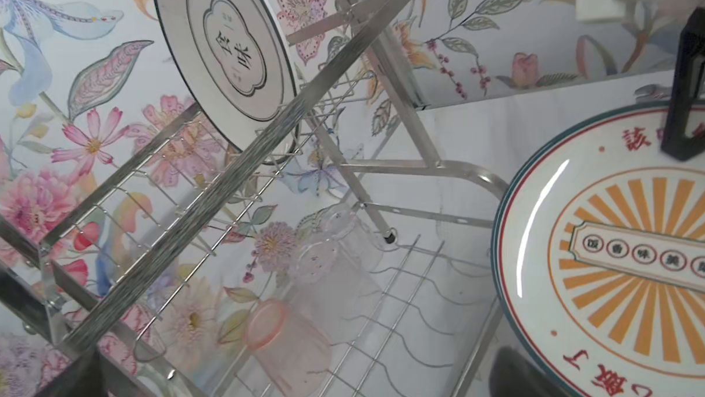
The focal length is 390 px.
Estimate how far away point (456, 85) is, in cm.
86.3
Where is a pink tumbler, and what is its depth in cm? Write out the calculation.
Pixel: (291, 350)
Edge pixels: (262, 367), (312, 326)
Span in the image = √((312 − 262)² + (367 − 326)²) = 65 px
Real span ≈ 6.4 cm
Distance from the camera = focal length × real span ÷ span in the image = 390 × 6.4 ÷ 65 = 38.4 cm
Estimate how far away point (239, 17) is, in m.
0.31
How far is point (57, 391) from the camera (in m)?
0.08
